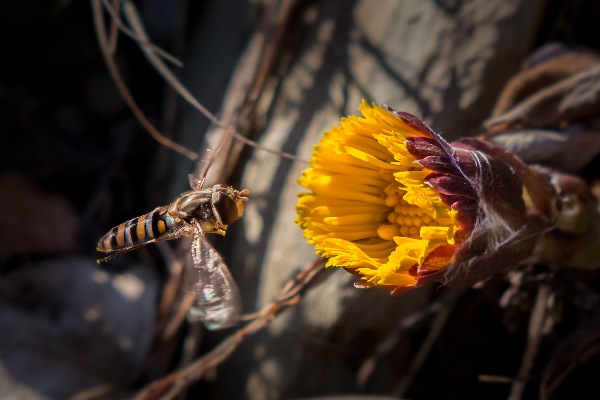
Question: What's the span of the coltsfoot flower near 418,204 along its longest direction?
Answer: 0.016 meters

